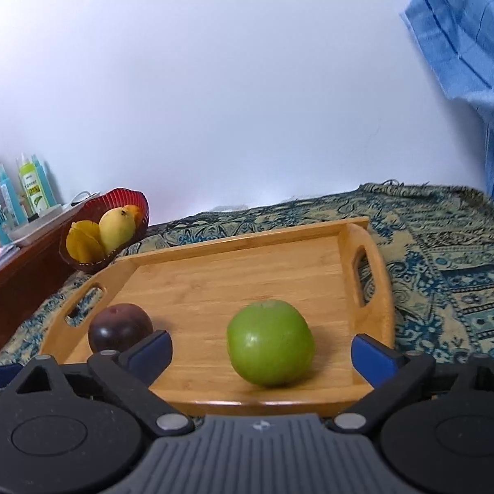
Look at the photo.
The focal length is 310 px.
Suppose the dark purple fruit at [117, 327] is rotated so it points at the green fruit at [269, 336]. Does it then point right or left in the camera's view? -> right
If you number the objects in this photo along a horizontal line so that the dark purple fruit at [117, 327] gets a smaller number than the green fruit at [269, 336], do you start counting from the right or left? -> left
